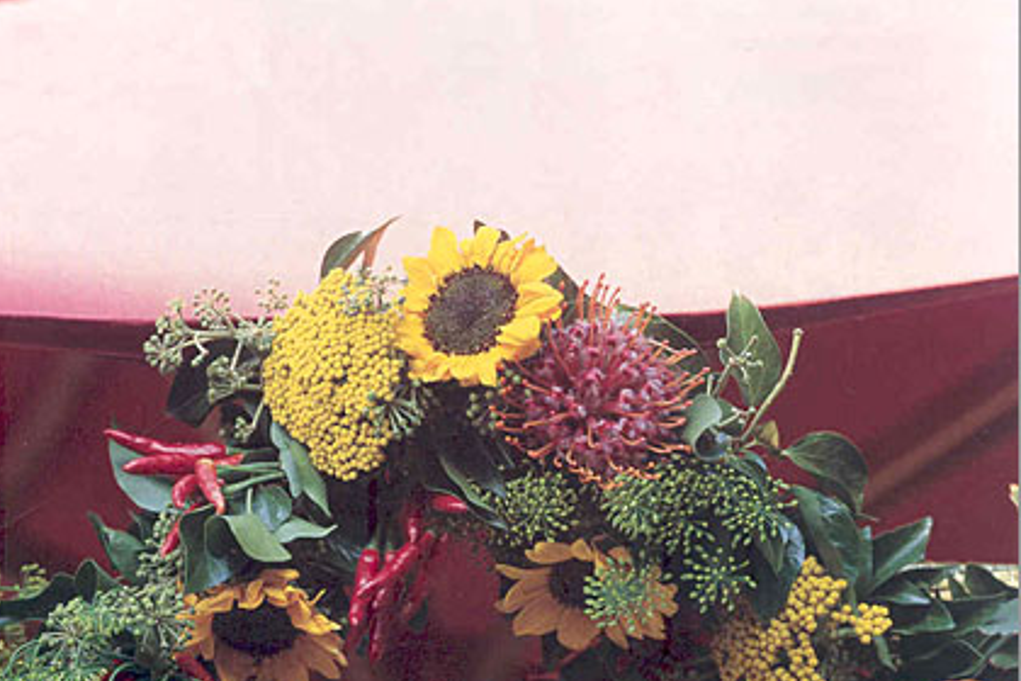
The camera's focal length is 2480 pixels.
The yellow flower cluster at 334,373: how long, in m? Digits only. 0.11
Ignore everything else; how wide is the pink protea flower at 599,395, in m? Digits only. 0.10
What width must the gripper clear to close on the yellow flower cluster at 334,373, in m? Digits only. 0.07
